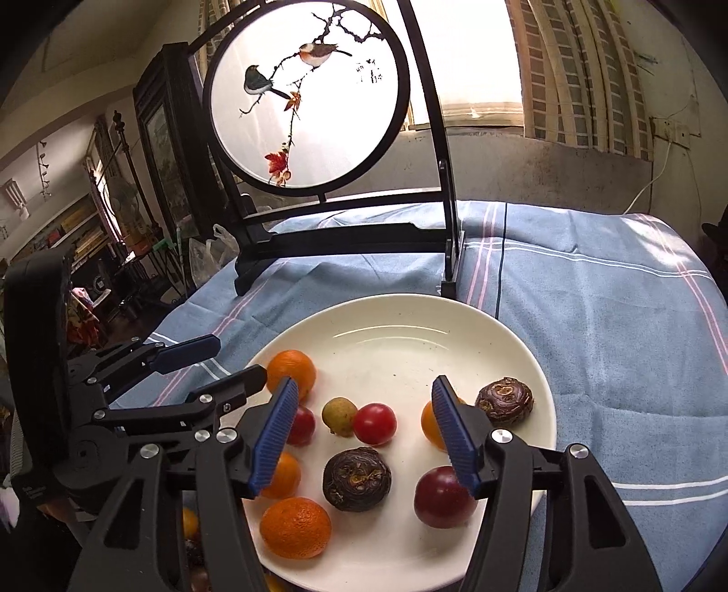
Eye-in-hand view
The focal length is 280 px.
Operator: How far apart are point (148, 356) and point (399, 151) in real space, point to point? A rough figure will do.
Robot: 103 centimetres
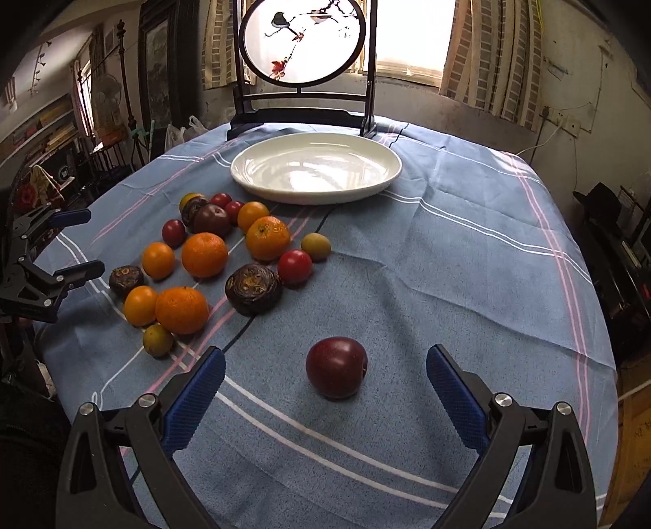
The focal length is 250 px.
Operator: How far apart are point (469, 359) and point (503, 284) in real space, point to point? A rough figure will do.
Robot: 11 centimetres
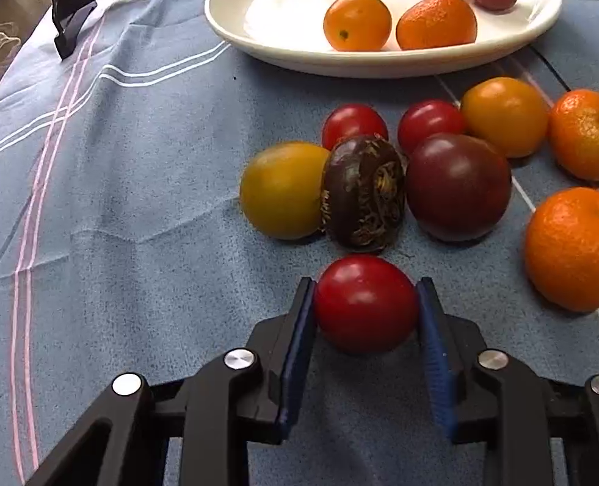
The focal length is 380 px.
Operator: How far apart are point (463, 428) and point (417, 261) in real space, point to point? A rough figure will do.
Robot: 8 centimetres
